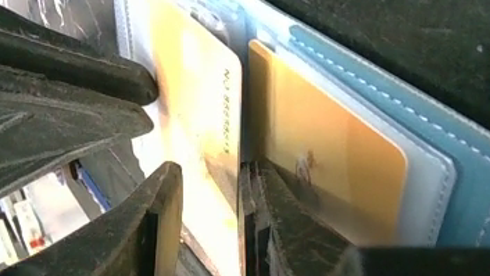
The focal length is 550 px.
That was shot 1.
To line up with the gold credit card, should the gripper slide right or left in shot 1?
Right.

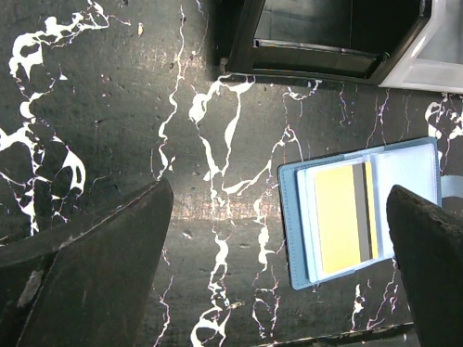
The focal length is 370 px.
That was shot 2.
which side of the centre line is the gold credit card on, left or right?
Right.

